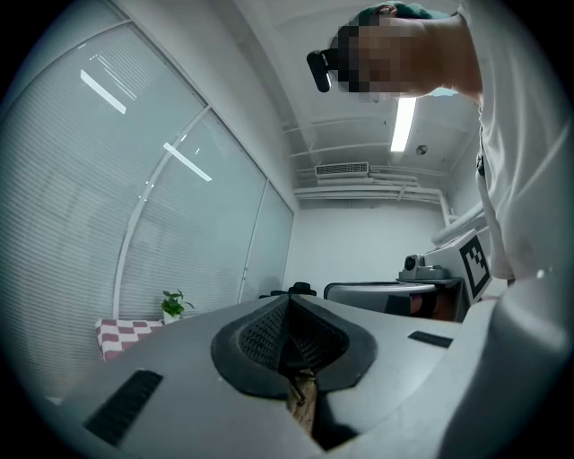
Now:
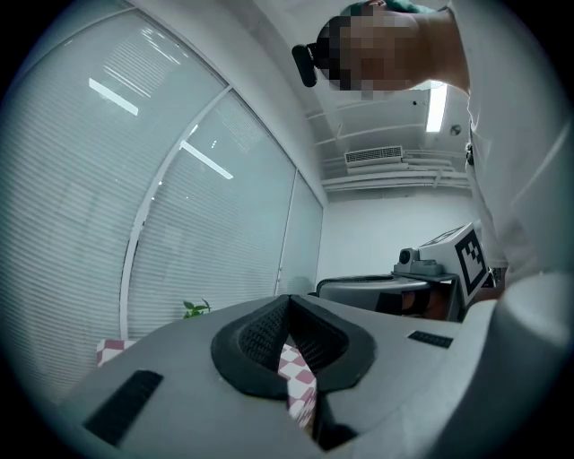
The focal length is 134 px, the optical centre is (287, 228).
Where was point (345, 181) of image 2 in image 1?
[316, 191]
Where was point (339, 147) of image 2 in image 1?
[312, 159]
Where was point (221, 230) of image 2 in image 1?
[194, 235]
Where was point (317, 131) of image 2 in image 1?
[293, 143]
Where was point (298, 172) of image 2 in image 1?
[269, 183]
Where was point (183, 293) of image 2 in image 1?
[163, 285]
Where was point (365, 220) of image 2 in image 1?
[331, 228]
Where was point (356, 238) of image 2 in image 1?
[322, 244]
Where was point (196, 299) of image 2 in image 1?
[173, 290]
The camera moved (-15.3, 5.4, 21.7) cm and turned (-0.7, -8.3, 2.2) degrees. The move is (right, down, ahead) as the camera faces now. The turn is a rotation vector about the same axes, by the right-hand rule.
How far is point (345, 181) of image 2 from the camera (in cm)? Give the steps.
Same point in image 1: (316, 191)
Lens distortion: small
Without the rotation = (316, 191) rotated by (0.7, 8.3, -2.2) degrees = (336, 186)
Disparity in x = 336 - 345 = -9 px, too small to triangulate
Depth by eye ≈ 229.3 cm
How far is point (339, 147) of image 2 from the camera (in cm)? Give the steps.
Same point in image 1: (312, 159)
Lens distortion: too large to triangulate
Depth by eye ≈ 231.5 cm
